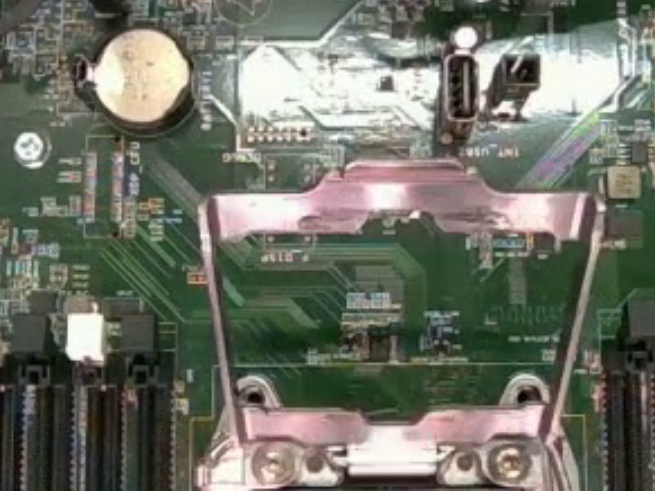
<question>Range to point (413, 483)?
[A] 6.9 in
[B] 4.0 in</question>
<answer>A</answer>
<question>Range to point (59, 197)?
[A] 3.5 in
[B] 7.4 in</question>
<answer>B</answer>
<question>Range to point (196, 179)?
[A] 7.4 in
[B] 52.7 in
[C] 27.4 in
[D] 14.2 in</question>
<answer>A</answer>
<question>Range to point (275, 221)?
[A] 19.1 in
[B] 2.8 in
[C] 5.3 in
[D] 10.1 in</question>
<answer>C</answer>
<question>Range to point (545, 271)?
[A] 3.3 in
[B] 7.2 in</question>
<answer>B</answer>
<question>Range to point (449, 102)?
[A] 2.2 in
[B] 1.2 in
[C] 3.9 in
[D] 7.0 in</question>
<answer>D</answer>
